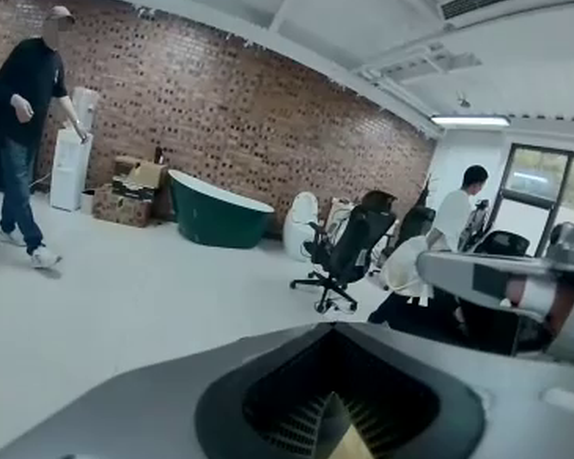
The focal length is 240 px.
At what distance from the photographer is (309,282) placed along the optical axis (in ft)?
7.553

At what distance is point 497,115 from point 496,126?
0.947m

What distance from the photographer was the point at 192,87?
2.597 metres

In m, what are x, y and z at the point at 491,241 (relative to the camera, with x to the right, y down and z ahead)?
(1.233, 0.092, 1.113)

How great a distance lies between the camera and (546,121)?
6.003 feet

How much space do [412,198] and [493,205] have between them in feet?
4.984

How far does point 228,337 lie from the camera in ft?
4.965

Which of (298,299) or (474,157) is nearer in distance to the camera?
(298,299)

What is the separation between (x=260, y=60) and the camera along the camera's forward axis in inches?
105.45

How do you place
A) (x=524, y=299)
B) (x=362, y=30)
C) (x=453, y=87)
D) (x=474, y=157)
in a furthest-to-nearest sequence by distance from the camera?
(x=474, y=157) > (x=453, y=87) > (x=362, y=30) > (x=524, y=299)

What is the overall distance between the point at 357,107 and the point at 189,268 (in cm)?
311.9

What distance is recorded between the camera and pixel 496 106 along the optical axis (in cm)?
228.8

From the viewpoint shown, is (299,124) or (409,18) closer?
(409,18)

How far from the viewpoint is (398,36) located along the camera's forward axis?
1950mm

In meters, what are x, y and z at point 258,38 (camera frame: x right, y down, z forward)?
(-0.468, -2.409, 2.552)

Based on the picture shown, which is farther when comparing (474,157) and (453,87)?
(474,157)

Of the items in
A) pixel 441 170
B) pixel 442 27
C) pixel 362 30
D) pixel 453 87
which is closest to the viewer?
pixel 442 27

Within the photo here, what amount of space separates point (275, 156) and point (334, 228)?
1567 mm

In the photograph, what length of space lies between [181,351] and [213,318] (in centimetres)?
36.6

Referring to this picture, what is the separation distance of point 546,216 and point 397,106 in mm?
2910

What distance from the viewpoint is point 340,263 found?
1917 mm

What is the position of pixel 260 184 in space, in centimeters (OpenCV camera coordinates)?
(-37.0, -60.4, 322.8)

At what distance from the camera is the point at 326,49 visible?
9.183 ft
